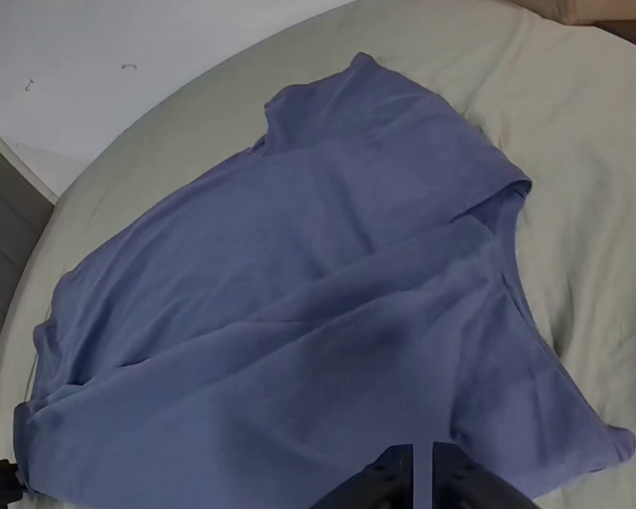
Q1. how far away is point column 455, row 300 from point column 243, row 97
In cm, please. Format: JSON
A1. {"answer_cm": 53.3}

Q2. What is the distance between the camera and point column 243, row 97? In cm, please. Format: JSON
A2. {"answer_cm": 56.9}

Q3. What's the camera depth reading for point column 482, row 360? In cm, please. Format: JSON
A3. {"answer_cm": 15.2}

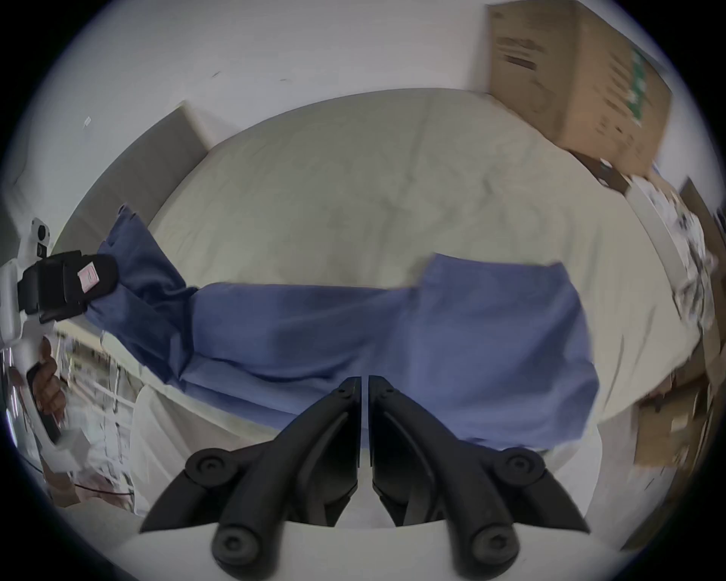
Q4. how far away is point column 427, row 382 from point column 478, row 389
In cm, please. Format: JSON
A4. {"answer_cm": 4.6}

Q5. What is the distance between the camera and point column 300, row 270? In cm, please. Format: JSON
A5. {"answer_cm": 25.2}

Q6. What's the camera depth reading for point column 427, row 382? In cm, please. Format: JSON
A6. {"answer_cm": 16.2}

